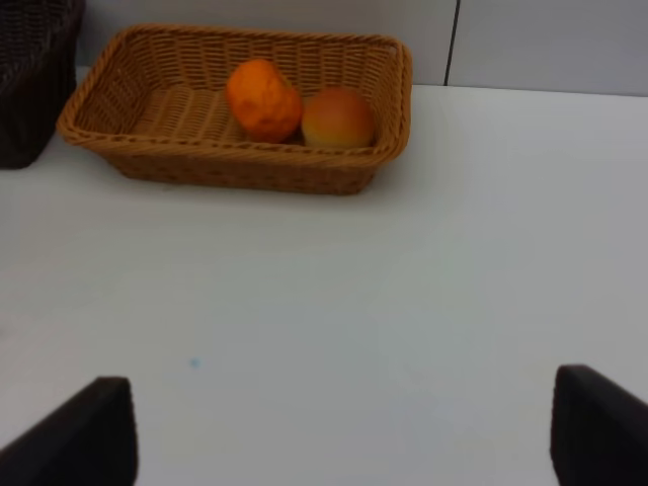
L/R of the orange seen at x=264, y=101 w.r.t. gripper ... left
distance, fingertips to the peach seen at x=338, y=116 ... 0.396 m
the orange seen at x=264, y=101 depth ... 0.500 m
